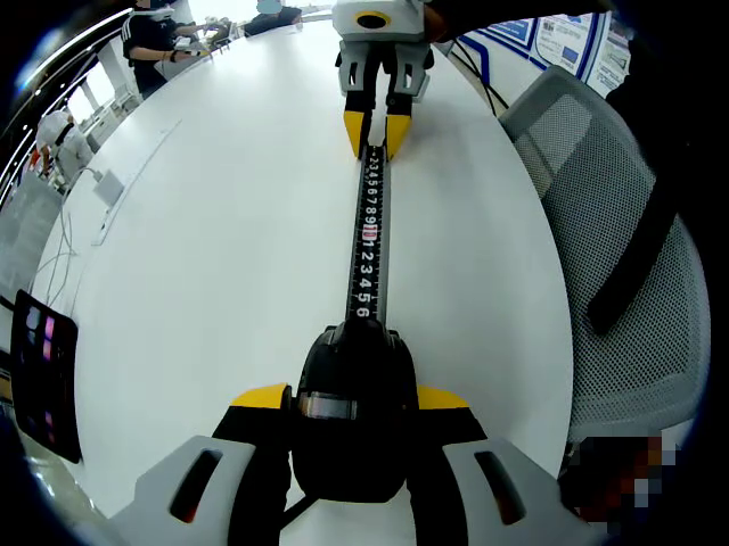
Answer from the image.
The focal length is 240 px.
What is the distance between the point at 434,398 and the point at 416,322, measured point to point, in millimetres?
88 millimetres
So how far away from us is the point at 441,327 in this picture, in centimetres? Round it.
18 centimetres
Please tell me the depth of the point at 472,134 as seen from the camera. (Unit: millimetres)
258 millimetres
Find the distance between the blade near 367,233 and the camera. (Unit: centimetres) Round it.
19 centimetres
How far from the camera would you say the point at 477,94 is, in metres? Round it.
0.31 metres
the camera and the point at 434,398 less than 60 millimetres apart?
no
